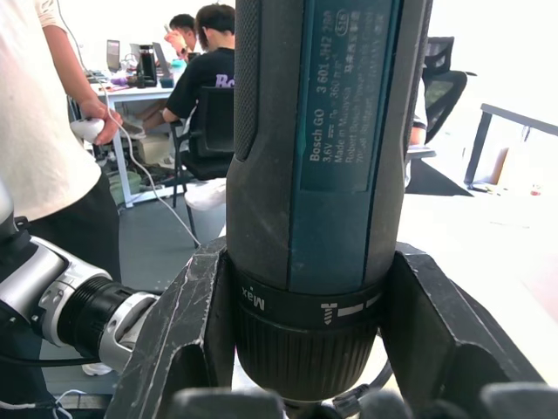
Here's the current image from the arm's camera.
Which of pixel x=265, y=172 and pixel x=44, y=65 is at the greater distance from the camera?
pixel x=44, y=65
Which of pixel x=125, y=300 and pixel x=457, y=292 is at the greater distance from the camera?
pixel x=125, y=300
Which of pixel x=541, y=230 and pixel x=105, y=319 is at the greater distance from the camera?
pixel x=541, y=230
Give me the range from the camera to pixel x=261, y=216.
2.6 inches
Give me the direct distance from pixel x=105, y=319 to pixel x=125, y=300.
0.7 inches
Find the real distance, not the image one, between pixel x=541, y=230 and pixel x=261, y=216.
25.2 inches
